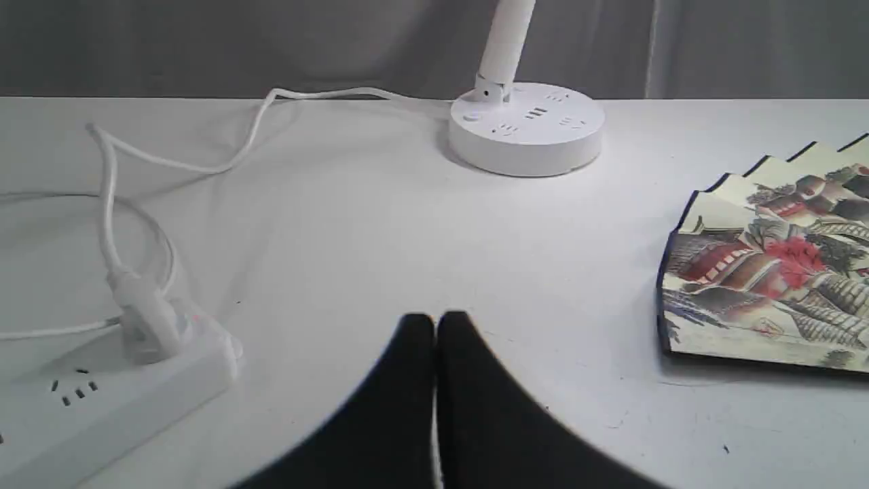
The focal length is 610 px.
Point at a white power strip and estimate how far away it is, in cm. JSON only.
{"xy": [85, 406], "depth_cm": 29.6}
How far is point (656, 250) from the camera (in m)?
0.448
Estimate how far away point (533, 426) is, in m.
0.075
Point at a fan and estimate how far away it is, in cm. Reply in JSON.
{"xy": [764, 269], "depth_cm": 41.7}
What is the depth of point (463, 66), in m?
1.260
